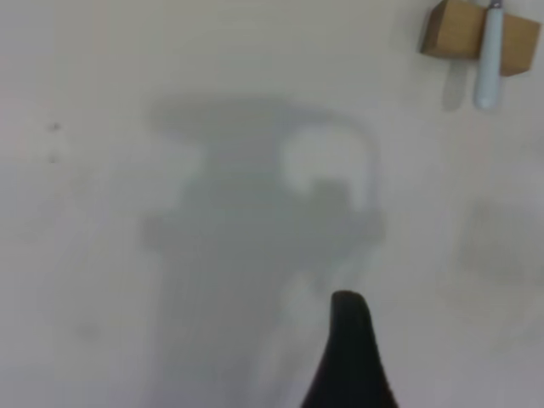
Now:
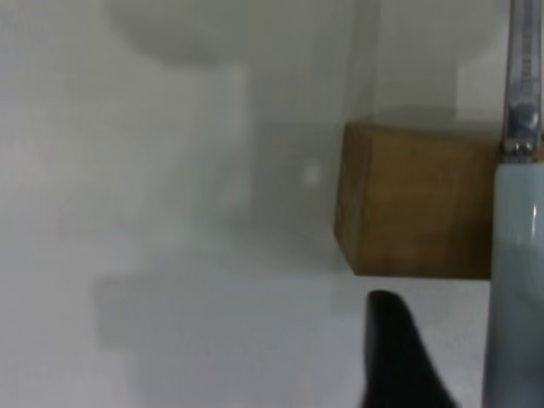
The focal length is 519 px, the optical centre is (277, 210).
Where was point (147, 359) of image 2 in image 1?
[321, 121]
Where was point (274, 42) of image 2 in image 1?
out of view
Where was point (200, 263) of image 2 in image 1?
[355, 80]
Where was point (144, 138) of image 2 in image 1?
[346, 19]
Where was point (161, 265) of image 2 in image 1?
[338, 77]
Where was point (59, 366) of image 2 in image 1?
[281, 116]
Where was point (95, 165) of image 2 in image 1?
[323, 26]
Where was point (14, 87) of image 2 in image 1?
out of view
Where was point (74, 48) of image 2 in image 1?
out of view
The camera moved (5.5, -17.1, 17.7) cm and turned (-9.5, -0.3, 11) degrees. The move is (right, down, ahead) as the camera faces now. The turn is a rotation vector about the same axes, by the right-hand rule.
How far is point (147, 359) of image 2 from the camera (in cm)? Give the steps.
In image 1: (321, 121)
Lens distortion: small
With the camera's turn undone = (321, 121) rotated by (9.5, 0.3, -11) degrees = (299, 22)
Shift in y = 22 - 359 = -337 px
Pixels from centre = 22 - 210 = -188 px
Depth = (focal length × move down - pixels from centre × move ahead) / shift = (519 × (-17.1) - (-188) × 17.7) / (-337) = (-8874.9 - (-3327.6)) / (-337) = -5547.3 / (-337) = 16.5 cm
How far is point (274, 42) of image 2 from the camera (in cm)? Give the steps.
In image 1: out of view, so can't triangulate
Depth ≈ 14.5 cm
